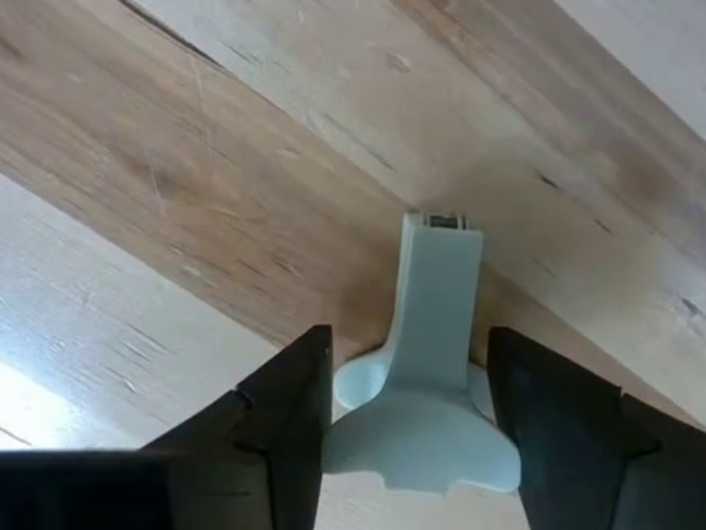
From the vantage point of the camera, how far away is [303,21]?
0.09 m

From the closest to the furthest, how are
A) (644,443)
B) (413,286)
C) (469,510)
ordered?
(644,443) → (413,286) → (469,510)

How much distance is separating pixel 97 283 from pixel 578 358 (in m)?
0.11

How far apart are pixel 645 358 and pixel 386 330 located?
60mm

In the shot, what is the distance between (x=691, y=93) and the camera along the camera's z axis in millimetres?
92

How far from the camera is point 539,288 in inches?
4.23

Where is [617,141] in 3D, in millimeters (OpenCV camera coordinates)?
(51, -24, 96)

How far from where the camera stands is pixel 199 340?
0.384ft

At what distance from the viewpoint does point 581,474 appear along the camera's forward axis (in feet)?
0.23

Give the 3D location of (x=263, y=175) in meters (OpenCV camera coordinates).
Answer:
(-0.018, -0.018, 0.103)

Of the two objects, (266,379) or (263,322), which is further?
(263,322)

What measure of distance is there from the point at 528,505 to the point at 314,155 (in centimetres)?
7.7

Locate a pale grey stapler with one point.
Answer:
[425, 369]

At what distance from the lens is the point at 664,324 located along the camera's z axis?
0.357 ft

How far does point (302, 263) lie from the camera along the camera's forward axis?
10.9cm

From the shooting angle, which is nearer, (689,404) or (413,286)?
(413,286)

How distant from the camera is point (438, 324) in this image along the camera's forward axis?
89mm

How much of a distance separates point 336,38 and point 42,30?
5.5cm
